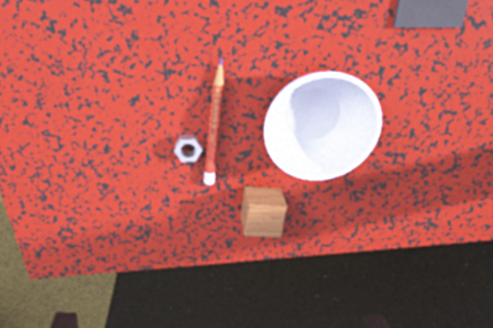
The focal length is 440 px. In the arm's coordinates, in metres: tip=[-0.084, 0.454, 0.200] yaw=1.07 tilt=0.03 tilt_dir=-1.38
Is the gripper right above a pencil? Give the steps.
Pencil: at (215, 126)
Going straight down, the gripper lands at: (202, 90)
Error right in the picture: about 0.012 m
Error up in the picture: about -0.026 m
Picture right, in the arm's axes = (cos(yaw), sin(yaw)) = (cos(1.07), sin(1.07)) = (0.480, 0.877)
Picture up, in the arm's axes = (-sin(yaw), cos(yaw)) = (-0.877, 0.480)
Move = error right * picture right + error up * picture up = 0.012 * (0.480, 0.877) + (-0.026) * (-0.877, 0.480) = (0.029, -0.002) m
Target = tip + move = (-0.084, 0.454) + (0.029, -0.002) = (-0.055, 0.452) m
Distance to move = sqrt(0.029^2 + (-0.002)^2) = 0.029 m
Lined up (within 0.02 m)? 0.029 >= 0.02, so no
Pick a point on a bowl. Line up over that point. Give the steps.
Bowl: at (322, 126)
Going straight down, the gripper lands at: (202, 90)
Error right in the picture: about 0.095 m
Error up in the picture: about -0.024 m
Picture right, in the arm's axes = (cos(yaw), sin(yaw)) = (cos(1.07), sin(1.07)) = (0.480, 0.877)
Picture up, in the arm's axes = (-sin(yaw), cos(yaw)) = (-0.877, 0.480)
Move = error right * picture right + error up * picture up = 0.095 * (0.480, 0.877) + (-0.024) * (-0.877, 0.480) = (0.067, 0.072) m
Target = tip + move = (-0.084, 0.454) + (0.067, 0.072) = (-0.017, 0.526) m
Distance to move = sqrt(0.067^2 + 0.072^2) = 0.098 m
Lined up to begin with (within 0.02 m)? 0.098 >= 0.02, so no
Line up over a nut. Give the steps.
Nut: at (185, 154)
Going straight down, the gripper lands at: (202, 90)
Error right in the picture: about -0.011 m
Error up in the picture: about -0.052 m
Picture right, in the arm's axes = (cos(yaw), sin(yaw)) = (cos(1.07), sin(1.07)) = (0.480, 0.877)
Picture up, in the arm's axes = (-sin(yaw), cos(yaw)) = (-0.877, 0.480)
Move = error right * picture right + error up * picture up = -0.011 * (0.480, 0.877) + (-0.052) * (-0.877, 0.480) = (0.040, -0.035) m
Target = tip + move = (-0.084, 0.454) + (0.040, -0.035) = (-0.044, 0.419) m
Distance to move = sqrt(0.040^2 + (-0.035)^2) = 0.053 m
Lined up to begin with (within 0.02 m)? 0.053 >= 0.02, so no
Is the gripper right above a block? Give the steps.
Block: at (263, 212)
Going straight down, the gripper lands at: (202, 90)
Error right in the picture: about 0.052 m
Error up in the picture: about -0.089 m
Picture right, in the arm's axes = (cos(yaw), sin(yaw)) = (cos(1.07), sin(1.07)) = (0.480, 0.877)
Picture up, in the arm's axes = (-sin(yaw), cos(yaw)) = (-0.877, 0.480)
Move = error right * picture right + error up * picture up = 0.052 * (0.480, 0.877) + (-0.089) * (-0.877, 0.480) = (0.103, 0.003) m
Target = tip + move = (-0.084, 0.454) + (0.103, 0.003) = (0.019, 0.457) m
Distance to move = sqrt(0.103^2 + 0.003^2) = 0.103 m
Lined up (within 0.02 m)? 0.103 >= 0.02, so no
